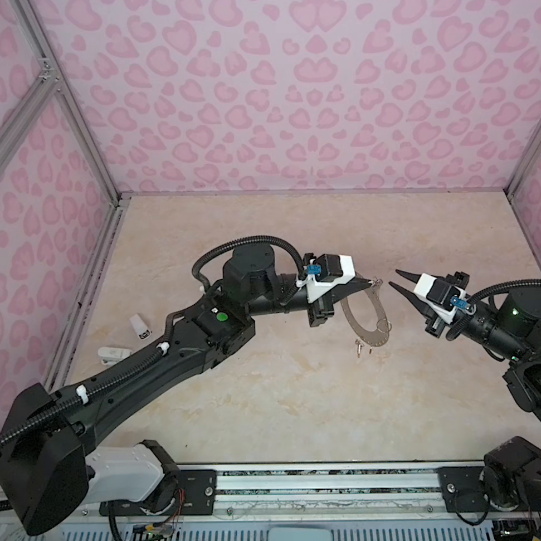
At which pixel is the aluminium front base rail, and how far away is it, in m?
(370, 492), 0.763 m
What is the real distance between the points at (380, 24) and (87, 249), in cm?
93.3
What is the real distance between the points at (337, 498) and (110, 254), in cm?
79.9
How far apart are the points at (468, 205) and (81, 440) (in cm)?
111.2
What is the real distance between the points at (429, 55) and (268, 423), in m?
0.88
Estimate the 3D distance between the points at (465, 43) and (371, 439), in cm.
86.8
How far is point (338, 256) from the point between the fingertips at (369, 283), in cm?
12.3
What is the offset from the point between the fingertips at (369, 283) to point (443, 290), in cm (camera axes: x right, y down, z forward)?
7.0, -0.8, -12.6
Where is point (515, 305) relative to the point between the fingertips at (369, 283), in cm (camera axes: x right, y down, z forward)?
15.6, 0.9, -13.7
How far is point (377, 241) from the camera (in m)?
1.12
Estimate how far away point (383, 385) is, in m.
0.88
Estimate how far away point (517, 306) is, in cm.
51.2
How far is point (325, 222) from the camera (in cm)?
116.7
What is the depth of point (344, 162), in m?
1.19
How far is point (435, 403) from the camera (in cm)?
85.6
